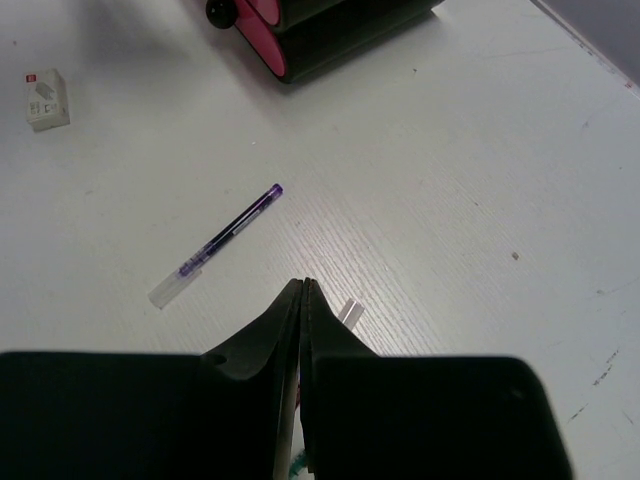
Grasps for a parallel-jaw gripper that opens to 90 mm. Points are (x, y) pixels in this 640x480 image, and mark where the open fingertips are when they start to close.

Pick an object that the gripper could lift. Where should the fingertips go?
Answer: [[22, 108], [77, 96]]

